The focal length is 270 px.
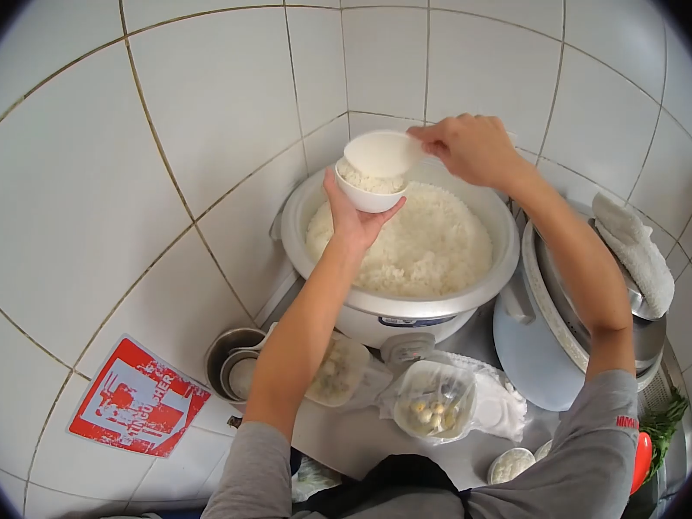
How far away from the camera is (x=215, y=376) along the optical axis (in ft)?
1.447

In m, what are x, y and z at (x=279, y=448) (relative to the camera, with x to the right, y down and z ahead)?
(-0.059, 0.169, 0.188)

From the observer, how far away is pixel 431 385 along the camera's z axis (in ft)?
1.514

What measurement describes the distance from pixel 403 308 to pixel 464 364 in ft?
1.031

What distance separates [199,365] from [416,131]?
21.78 inches

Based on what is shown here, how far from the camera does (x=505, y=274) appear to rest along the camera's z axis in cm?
38.0

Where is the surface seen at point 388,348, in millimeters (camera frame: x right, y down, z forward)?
(79, 163, 464)

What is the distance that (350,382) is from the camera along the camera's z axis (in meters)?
0.479

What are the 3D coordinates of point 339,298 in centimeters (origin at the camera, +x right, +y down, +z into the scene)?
(-0.8, 4.7, 31.6)

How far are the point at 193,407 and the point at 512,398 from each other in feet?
2.348

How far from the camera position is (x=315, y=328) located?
0.290 meters

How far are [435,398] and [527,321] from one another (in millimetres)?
226

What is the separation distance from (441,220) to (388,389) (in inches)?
14.78

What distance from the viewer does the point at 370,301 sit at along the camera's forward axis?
0.353 metres

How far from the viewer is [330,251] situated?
1.097 feet

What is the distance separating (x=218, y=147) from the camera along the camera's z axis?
16.20 inches

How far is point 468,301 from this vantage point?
34.9cm
